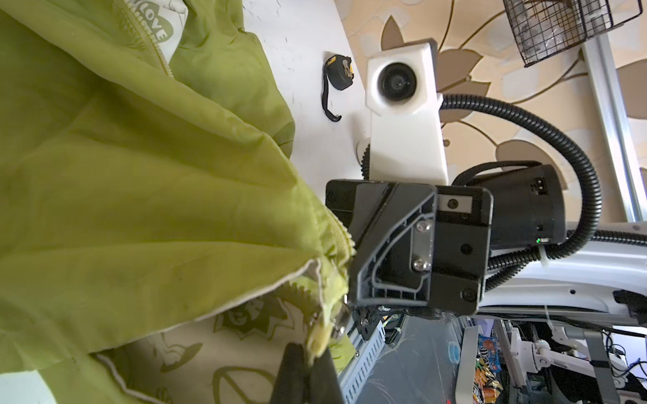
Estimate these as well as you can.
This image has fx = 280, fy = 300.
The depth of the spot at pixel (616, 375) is seventy-one centimetres.
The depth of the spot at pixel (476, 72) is sixty-four centimetres.
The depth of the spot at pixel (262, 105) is thirty-six centimetres.
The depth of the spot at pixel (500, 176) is twenty centimetres.
